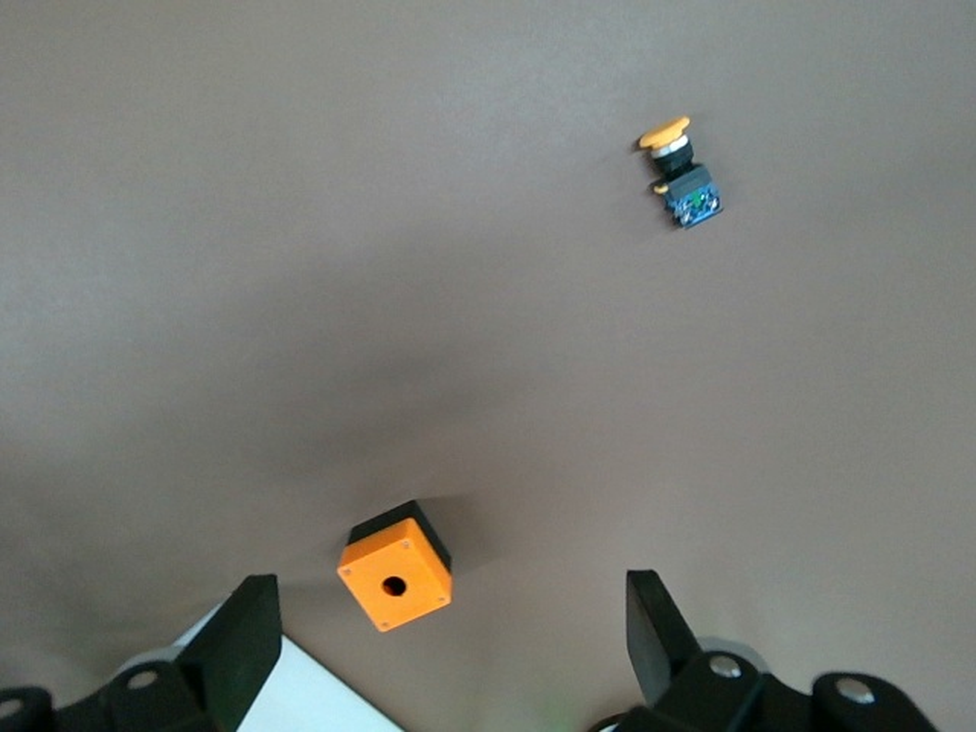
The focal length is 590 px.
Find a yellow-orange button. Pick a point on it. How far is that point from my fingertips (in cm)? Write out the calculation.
Where the fingertips would meet: at (452, 583), depth ≈ 16.4 cm
Yellow-orange button: at (394, 572), depth ≈ 50.7 cm
Ahead = object depth - fingertip depth = 50.7 - 16.4 = 34.3 cm
Right of the fingertips ≈ -7.3 cm
Down from the fingertips ≈ 11.6 cm
Straight-line distance = √(ahead² + right² + down²) = √(34.3² + (-7.3)² + 11.6²) = 36.9 cm
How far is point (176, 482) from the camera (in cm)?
54.3
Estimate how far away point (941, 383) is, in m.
0.533
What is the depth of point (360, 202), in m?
0.470
